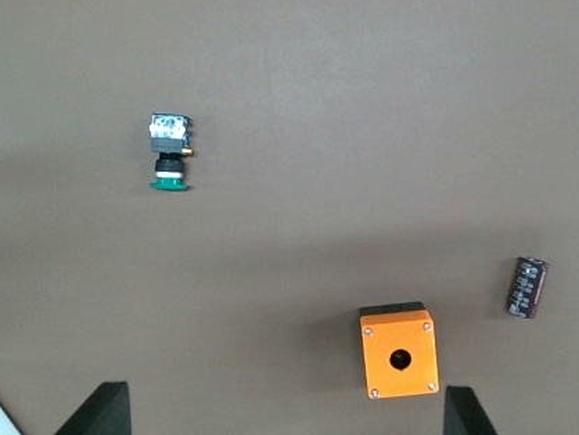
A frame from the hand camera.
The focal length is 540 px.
- Distance (the box at 398,352, pixel 67,171): 0.407 meters.
- pixel of the green button: 171,155
- measured depth of the cylinder: 0.558 meters.
